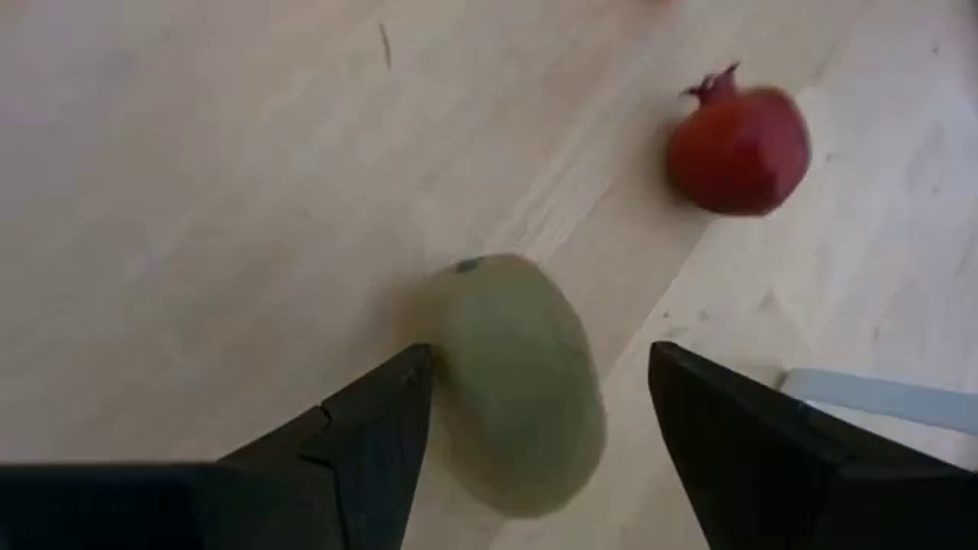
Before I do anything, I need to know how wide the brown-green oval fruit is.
Approximately 3.9cm.
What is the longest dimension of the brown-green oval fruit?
Approximately 6.8cm.
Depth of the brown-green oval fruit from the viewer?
Approximately 11.8cm.
